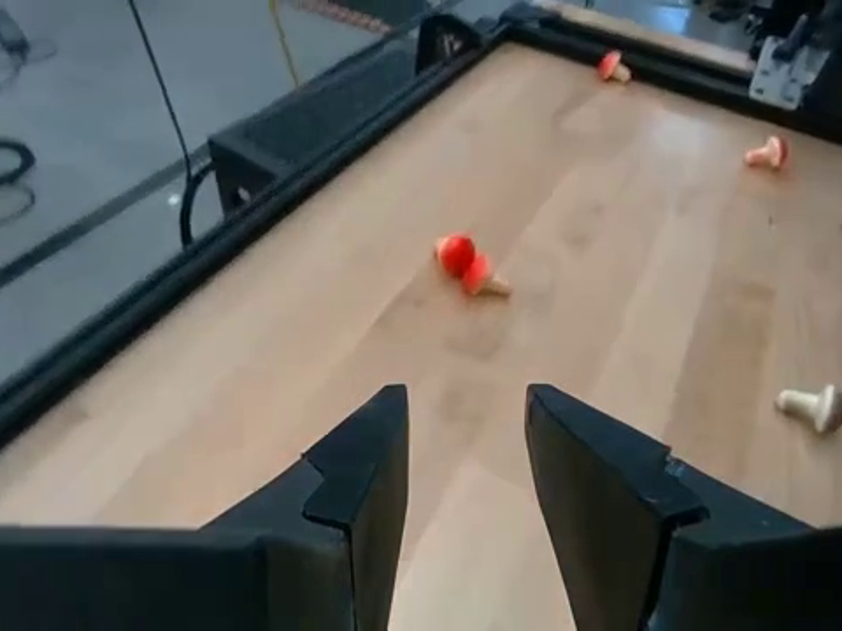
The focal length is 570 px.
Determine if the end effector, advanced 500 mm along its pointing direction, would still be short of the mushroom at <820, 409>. no
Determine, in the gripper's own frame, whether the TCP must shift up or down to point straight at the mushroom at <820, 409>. down
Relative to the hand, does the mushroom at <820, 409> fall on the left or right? right
